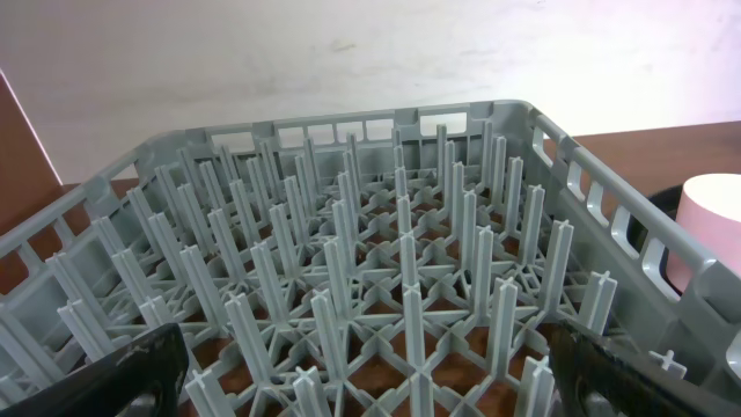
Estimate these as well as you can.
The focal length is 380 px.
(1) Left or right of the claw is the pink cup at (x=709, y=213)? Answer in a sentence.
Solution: In the photo, the pink cup at (x=709, y=213) is found to the right of the gripper.
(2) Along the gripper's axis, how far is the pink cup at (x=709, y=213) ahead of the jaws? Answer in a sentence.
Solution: Moving straight along its axis, the tool tip reaches the level of the pink cup at (x=709, y=213) after 159 mm.
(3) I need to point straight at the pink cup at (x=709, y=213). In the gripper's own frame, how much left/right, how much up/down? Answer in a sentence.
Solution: The sideways and vertical offset from the gripper's axis to the pink cup at (x=709, y=213) is 233 mm to the right and 43 mm down.
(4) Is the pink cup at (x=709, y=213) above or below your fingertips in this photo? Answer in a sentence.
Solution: In the photo, the pink cup at (x=709, y=213) is above the fingertips.
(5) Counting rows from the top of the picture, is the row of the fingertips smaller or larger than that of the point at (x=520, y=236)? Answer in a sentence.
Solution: The row number is larger for the fingertips.
